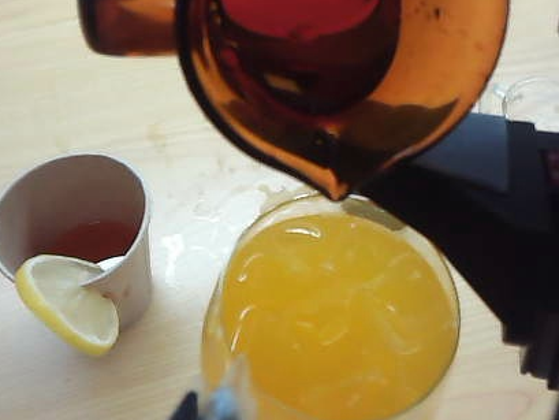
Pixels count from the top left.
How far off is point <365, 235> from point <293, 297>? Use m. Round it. Looks like 0.03 m.
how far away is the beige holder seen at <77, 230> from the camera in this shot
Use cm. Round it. Close to 35 cm.
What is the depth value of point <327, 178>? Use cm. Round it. That's 12 cm.
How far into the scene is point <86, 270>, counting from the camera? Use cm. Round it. 29 cm from the camera.
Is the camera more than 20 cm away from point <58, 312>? yes
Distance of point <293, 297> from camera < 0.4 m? yes
